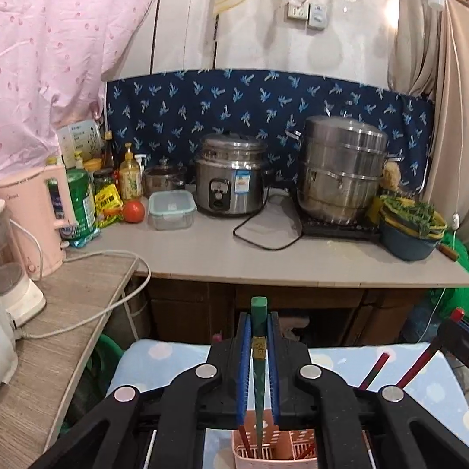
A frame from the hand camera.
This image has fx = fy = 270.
Viewing this image upside down (turned, not mirrored), which side of the pink kettle is the rice cooker on, left or right? Left.
Pick the item nearer the photo's left edge: the pink kettle or the rice cooker? The pink kettle.
